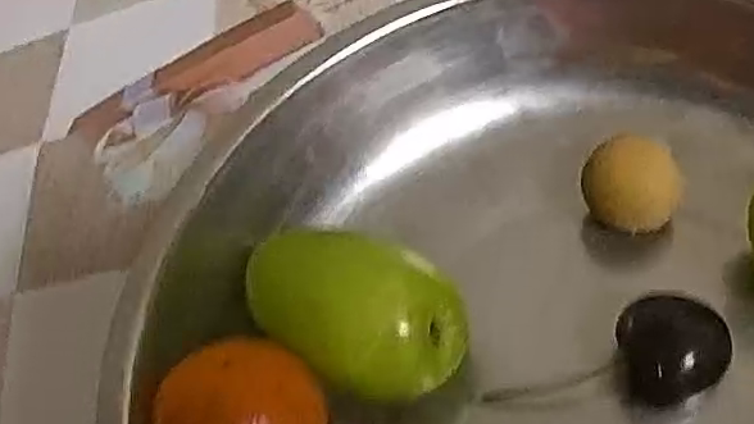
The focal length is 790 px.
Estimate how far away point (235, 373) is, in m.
0.161
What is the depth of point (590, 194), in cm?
19.4
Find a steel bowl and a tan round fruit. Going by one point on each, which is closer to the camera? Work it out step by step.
Steel bowl: pixel (437, 128), depth ≈ 21.9 cm
Tan round fruit: pixel (630, 181), depth ≈ 18.8 cm
Compare the depths: 18.8 < 21.9
Answer: tan round fruit
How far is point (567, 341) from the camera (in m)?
0.194
